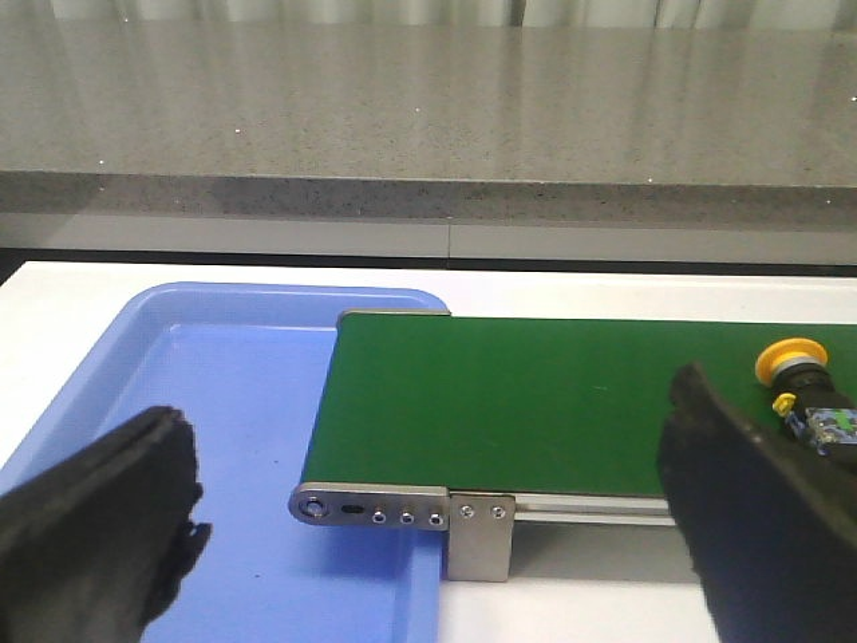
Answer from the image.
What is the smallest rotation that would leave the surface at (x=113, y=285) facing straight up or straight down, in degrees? 0
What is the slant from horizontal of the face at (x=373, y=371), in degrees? 1
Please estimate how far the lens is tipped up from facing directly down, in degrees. 54
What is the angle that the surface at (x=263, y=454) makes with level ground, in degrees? 1
